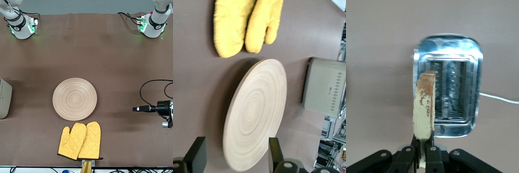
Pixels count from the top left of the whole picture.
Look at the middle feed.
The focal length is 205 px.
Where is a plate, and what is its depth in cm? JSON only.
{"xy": [256, 108], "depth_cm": 56.8}
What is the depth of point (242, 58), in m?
0.489
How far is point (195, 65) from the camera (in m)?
0.369
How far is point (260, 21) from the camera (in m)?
0.460
